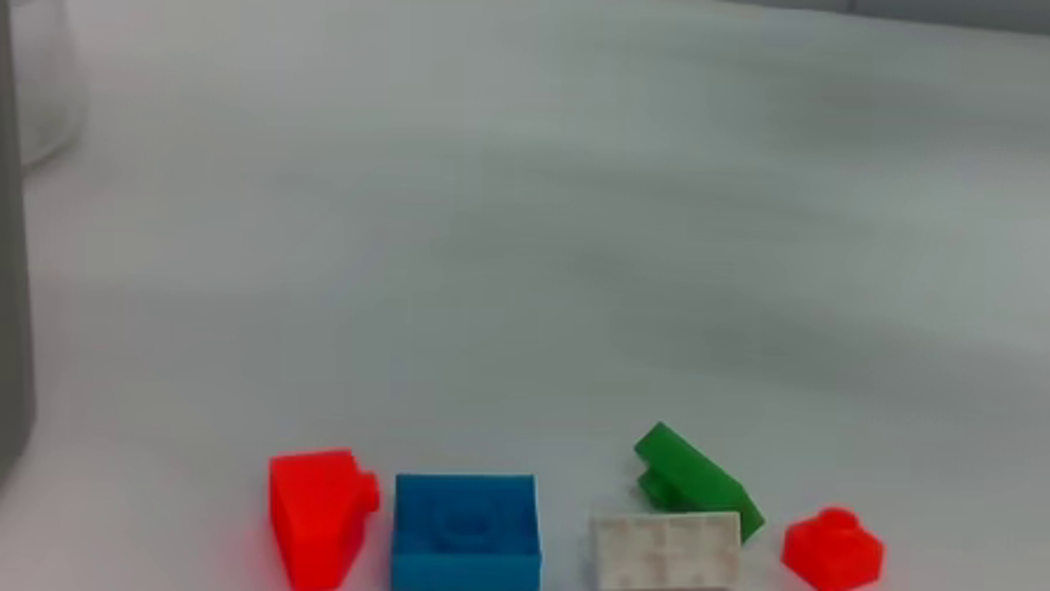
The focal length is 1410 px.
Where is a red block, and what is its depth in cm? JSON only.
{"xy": [322, 496], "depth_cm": 30.9}
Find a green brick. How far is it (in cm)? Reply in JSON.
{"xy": [680, 480], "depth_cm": 32.7}
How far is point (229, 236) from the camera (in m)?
0.473
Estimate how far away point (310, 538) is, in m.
0.296
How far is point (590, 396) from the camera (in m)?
0.387
